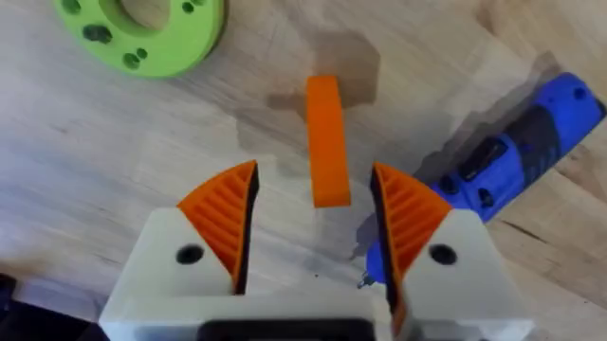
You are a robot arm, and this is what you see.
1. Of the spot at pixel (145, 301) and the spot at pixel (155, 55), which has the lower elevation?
the spot at pixel (155, 55)
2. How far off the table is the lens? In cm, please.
23.1 cm
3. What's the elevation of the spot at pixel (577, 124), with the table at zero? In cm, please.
3.8 cm
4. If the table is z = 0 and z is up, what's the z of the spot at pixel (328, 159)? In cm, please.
7.9 cm
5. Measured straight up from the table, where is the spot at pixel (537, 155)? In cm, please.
3.9 cm
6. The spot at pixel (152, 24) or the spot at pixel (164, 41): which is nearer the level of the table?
the spot at pixel (152, 24)
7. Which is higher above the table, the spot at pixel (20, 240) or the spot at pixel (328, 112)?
the spot at pixel (328, 112)
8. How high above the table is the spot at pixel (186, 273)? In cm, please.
17.4 cm
